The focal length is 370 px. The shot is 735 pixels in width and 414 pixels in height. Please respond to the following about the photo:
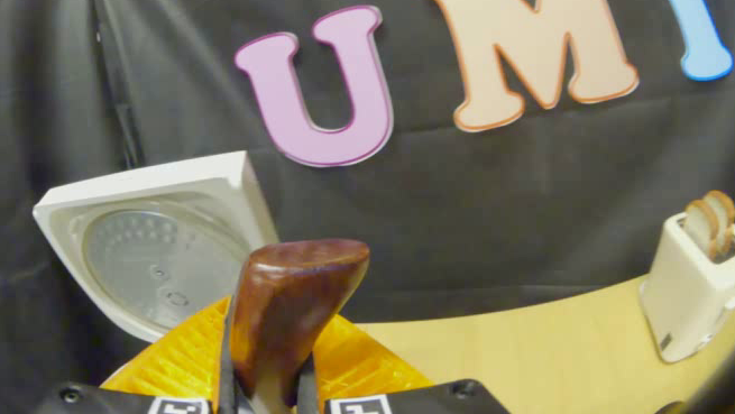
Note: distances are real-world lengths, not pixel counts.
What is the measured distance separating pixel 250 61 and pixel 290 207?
1.099 ft

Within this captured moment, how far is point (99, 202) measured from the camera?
0.754 feet

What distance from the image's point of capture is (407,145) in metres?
0.620

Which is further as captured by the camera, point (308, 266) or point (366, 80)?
point (366, 80)

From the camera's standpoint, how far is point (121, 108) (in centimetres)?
64.4

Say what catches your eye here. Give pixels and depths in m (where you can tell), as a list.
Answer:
- white chopstick holder [697, 287]
- wooden table [560, 380]
- brown wooden spoon [277, 336]: 0.085 m

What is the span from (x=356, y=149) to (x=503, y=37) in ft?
1.135

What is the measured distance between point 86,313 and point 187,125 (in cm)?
61.2

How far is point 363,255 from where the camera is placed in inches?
3.46

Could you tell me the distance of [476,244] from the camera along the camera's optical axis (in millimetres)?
671

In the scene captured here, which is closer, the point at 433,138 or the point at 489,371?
the point at 489,371

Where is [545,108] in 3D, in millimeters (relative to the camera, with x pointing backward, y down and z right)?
(-547, -170, 318)

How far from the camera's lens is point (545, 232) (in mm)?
633

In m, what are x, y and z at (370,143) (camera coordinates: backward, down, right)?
(-0.627, -0.125, 0.008)

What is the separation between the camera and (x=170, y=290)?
29.7 cm

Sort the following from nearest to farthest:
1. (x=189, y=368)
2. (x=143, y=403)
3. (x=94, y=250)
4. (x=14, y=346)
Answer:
(x=143, y=403), (x=189, y=368), (x=94, y=250), (x=14, y=346)

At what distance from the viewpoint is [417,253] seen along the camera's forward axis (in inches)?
27.56

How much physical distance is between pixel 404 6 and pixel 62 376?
1176 millimetres
